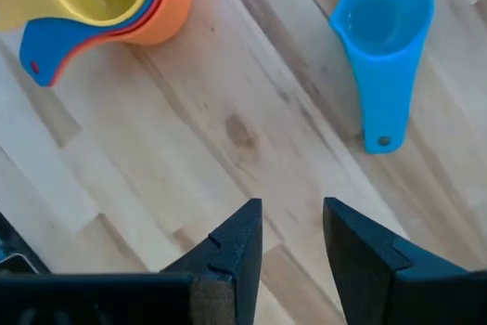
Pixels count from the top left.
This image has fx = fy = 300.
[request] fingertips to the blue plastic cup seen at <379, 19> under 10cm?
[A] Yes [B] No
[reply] [B]
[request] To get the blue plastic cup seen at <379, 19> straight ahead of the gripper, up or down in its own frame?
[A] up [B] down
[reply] [A]
